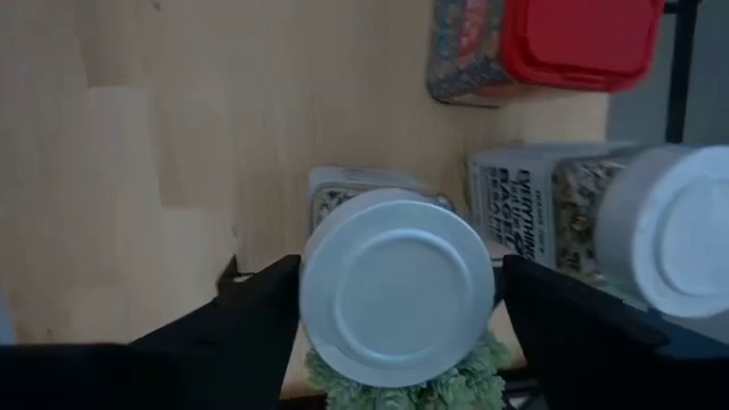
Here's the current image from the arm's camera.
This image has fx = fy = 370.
1. Which direction, as seen by the camera, would carry the white lid near (x=395, y=294) toward the jar near (x=608, y=210) rather than away from it: left or right? Return JSON.
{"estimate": "right"}
2. Would a person facing the camera need to reach to their left to get the jar near (x=608, y=210)? Return JSON.
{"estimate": "yes"}
